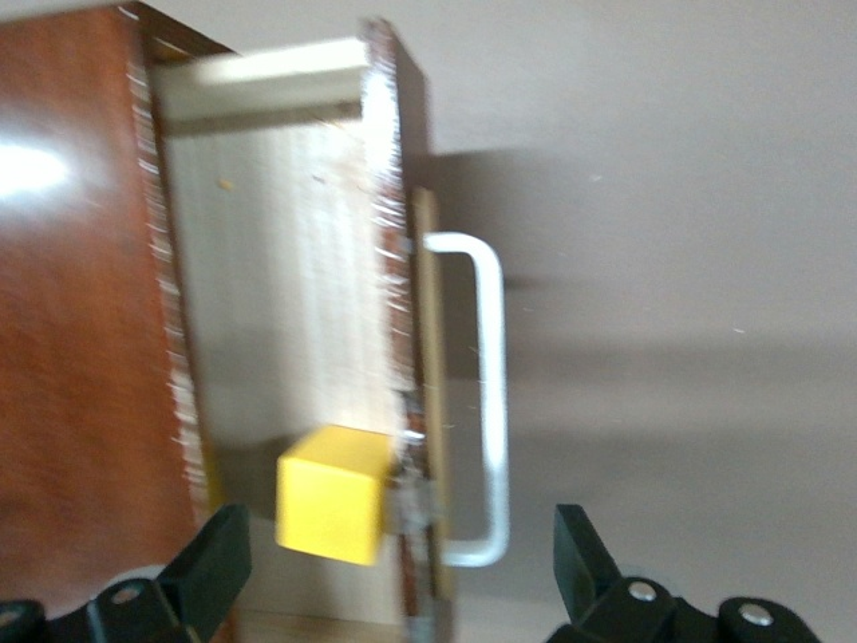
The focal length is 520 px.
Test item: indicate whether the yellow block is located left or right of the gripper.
left
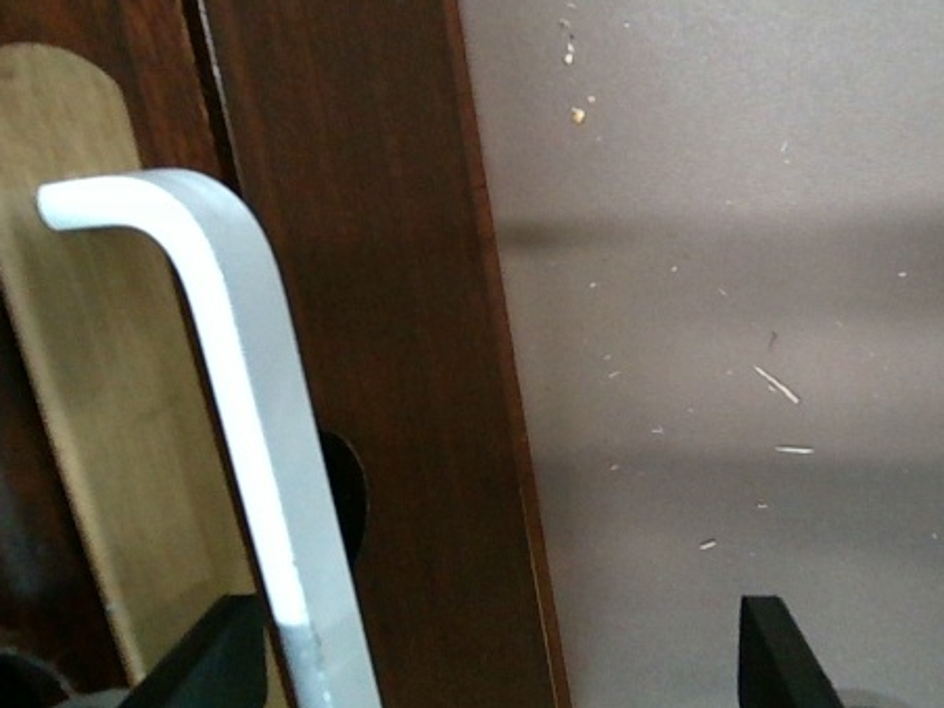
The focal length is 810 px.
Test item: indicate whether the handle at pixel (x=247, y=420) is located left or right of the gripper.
left
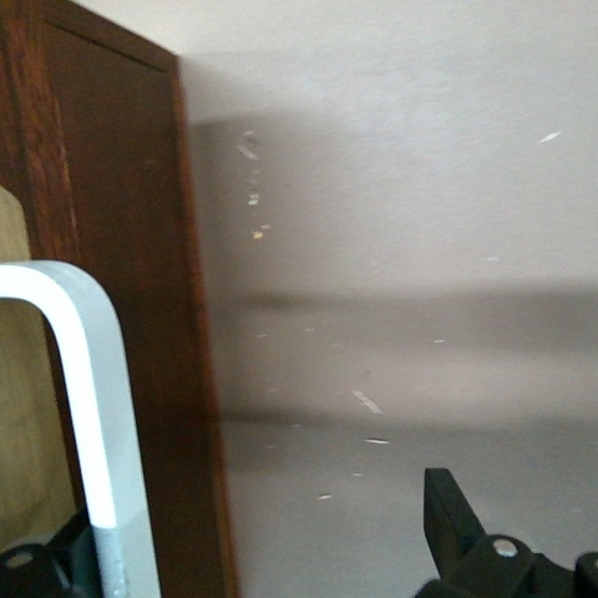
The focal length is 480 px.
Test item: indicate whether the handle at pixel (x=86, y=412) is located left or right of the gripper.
left
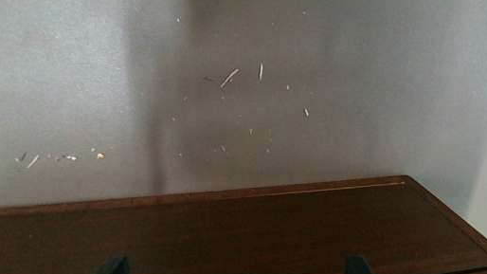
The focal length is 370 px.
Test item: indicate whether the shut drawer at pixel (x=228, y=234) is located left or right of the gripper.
left
